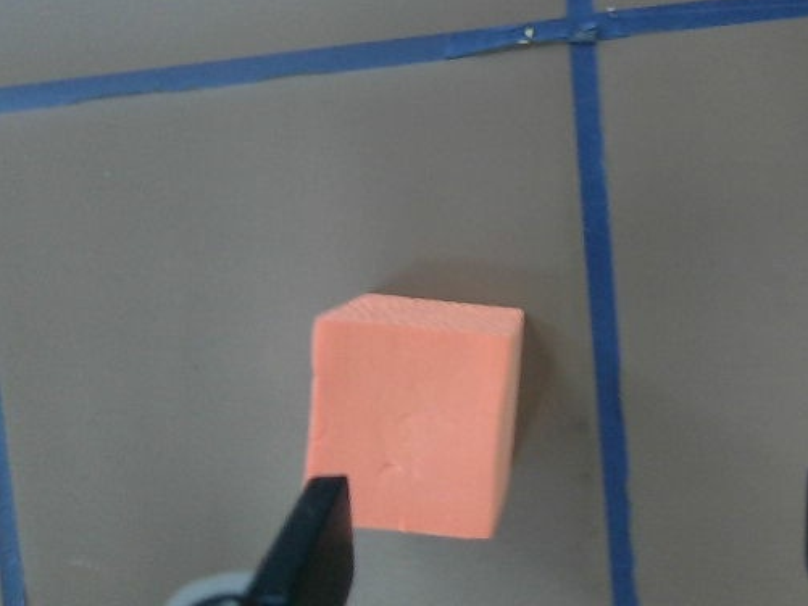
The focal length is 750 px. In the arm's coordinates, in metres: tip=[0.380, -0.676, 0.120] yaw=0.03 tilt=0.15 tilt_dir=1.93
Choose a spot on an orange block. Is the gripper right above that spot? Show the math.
Orange block: at (415, 376)
Where the gripper would land: (569, 390)
Gap right in the image: about -0.045 m
Gap up in the image: about 0.016 m
Image right, in the arm's axes = (cos(yaw), sin(yaw)) = (cos(0.03), sin(0.03)) = (1.000, 0.030)
Image up, in the arm's axes = (-sin(yaw), cos(yaw)) = (-0.030, 1.000)
Move = gap right * image right + gap up * image up = -0.045 * (1.000, 0.030) + 0.016 * (-0.030, 1.000) = (-0.045, 0.015) m
New position = tip + move = (0.380, -0.676) + (-0.045, 0.015) = (0.335, -0.661) m
Distance to move = sqrt((-0.045)^2 + 0.015^2) = 0.047 m
Lined up (within 0.02 m)? 0.047 >= 0.02, so no
